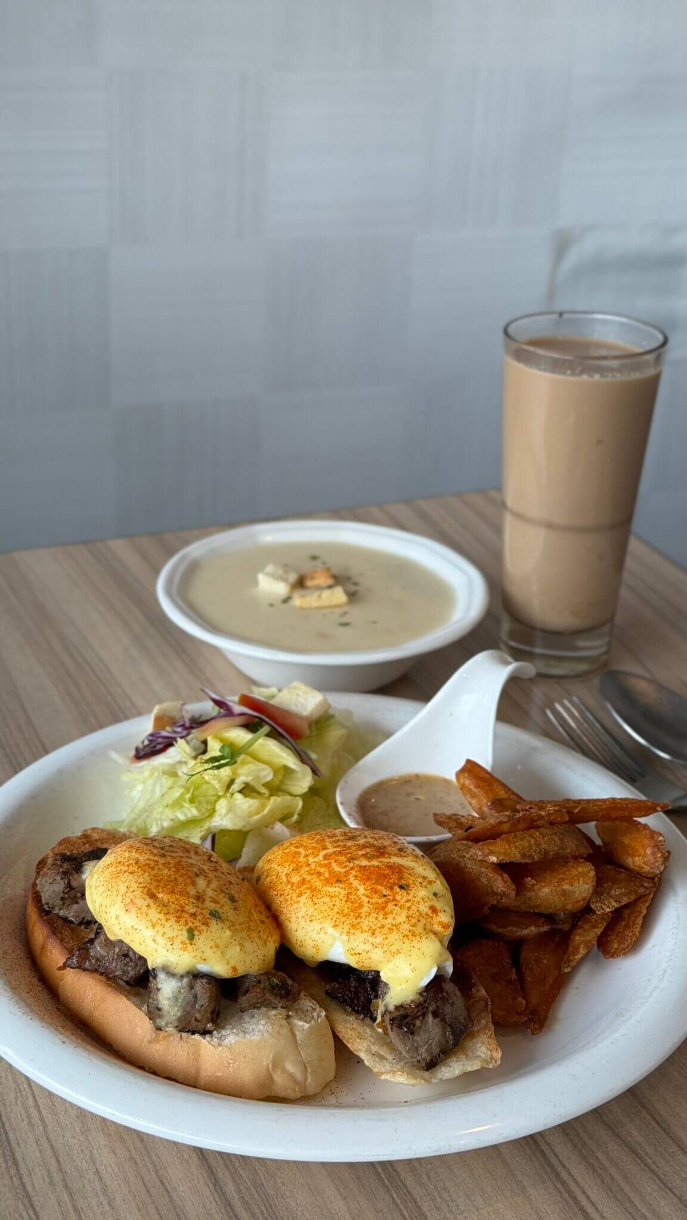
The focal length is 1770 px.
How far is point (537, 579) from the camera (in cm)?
84.8
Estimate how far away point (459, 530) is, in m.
1.022
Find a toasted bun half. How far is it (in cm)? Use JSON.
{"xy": [182, 1055], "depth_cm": 57.5}
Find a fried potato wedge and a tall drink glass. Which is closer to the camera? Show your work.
Fried potato wedge: pixel (579, 809), depth ≈ 66.1 cm
Tall drink glass: pixel (572, 478), depth ≈ 81.9 cm
Comparison: 66.1 < 81.9
Answer: fried potato wedge
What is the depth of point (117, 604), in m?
0.915
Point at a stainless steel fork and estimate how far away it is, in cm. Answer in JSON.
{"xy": [609, 749], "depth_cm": 78.5}
